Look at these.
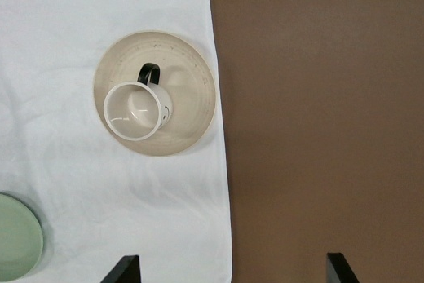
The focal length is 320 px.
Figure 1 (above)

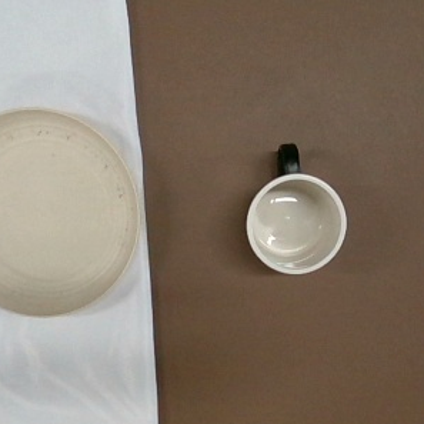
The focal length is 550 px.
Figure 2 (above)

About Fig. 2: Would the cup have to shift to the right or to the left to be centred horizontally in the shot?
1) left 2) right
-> 1
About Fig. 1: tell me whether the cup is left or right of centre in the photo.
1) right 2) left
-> 2
